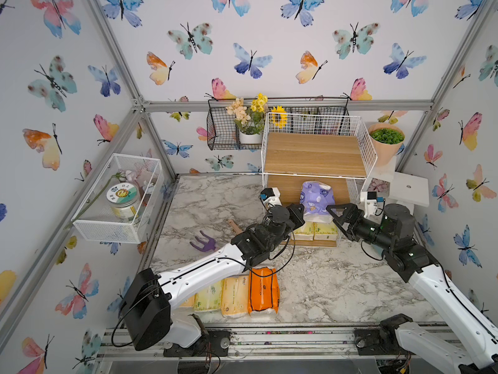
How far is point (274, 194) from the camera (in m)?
0.69
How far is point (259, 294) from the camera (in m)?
0.78
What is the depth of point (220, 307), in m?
0.79
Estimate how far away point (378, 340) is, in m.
0.75
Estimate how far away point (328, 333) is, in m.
0.78
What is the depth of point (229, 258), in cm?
51.8
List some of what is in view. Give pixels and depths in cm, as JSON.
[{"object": "aluminium base rail", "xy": [281, 342], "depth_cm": 76.2}, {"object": "pink pot green plant", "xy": [388, 141], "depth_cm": 85.1}, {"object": "purple pink garden fork", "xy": [207, 246], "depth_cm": 97.1}]
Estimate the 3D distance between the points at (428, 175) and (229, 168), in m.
0.94
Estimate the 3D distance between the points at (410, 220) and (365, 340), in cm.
45.8
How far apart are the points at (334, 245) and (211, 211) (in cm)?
57.0
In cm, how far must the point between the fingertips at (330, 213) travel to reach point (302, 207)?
8.8
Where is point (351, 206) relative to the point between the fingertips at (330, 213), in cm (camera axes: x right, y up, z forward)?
3.8, 2.6, -8.8
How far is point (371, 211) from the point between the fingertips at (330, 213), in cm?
11.8
